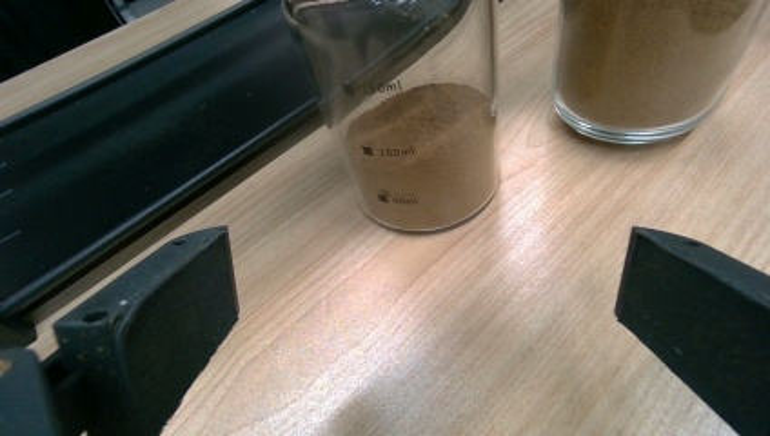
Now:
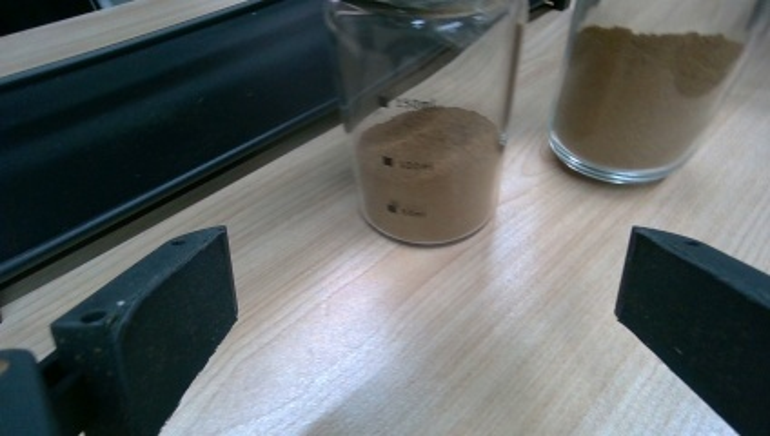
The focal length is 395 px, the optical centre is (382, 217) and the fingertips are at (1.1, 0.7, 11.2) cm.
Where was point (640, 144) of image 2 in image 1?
[653, 98]
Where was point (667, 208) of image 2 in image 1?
[693, 165]
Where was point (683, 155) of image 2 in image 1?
[709, 103]
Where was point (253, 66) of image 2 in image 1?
[251, 66]
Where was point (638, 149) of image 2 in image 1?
[651, 105]
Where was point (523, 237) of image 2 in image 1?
[530, 213]
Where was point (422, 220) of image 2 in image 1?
[415, 207]
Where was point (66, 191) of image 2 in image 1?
[84, 211]
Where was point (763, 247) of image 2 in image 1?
out of view
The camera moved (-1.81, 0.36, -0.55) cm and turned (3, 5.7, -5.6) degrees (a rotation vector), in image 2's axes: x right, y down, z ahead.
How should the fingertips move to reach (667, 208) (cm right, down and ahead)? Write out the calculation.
Same point in image 1: (693, 165)
Lens distortion: small
With the camera's turn undone = (693, 165) rotated by (-3, -5.7, 5.6) degrees = (635, 215)
Shift in x = 635 − 667 = -32 px
Pixels from centre = 635 − 382 = 253 px
Depth = (focal length × move right − pixels from centre × move ahead) / shift = (395 × (-1.81) − 253 × (-0.55)) / (-32) = (-714.95 − (-139.15)) / (-32) = -575.8 / (-32) = 18.0 cm
Right of the camera = (x − centre x) × depth / focal length = (667 − 382) × 18.0 / 395 = 13.0 cm
Down from the camera = (y − centre y) × depth / focal length = (208 − 217) × 18.0 / 395 = -0.4 cm
Offset = (right, down, depth) − fingertips = (13.0, -0.4, 18.0) − (1.1, 0.7, 11.2) = (11.9, -1.1, 6.8) cm
Between the fingers? no
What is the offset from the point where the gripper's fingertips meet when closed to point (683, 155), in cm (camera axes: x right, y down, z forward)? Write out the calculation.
Same point in image 1: (709, 103)
Lens distortion: small
With the camera's turn undone = (709, 103) rotated by (-3, -5.7, 5.6) degrees = (652, 160)
Shift in x = 652 − 683 = -31 px
Pixels from centre = 652 − 382 = 270 px
Depth = (focal length × move right − pixels from centre × move ahead) / shift = (395 × (-1.81) − 270 × (-0.55)) / (-31) = (-714.95 − (-148.5)) / (-31) = -566.45 / (-31) = 18.3 cm
Right of the camera ≈ 14.1 cm
Down from the camera ≈ -2.9 cm
Offset = (right, down, depth) − fingertips = (14.1, -2.9, 18.3) − (1.1, 0.7, 11.2) = (13.0, -3.6, 7.1) cm
Between the fingers? no
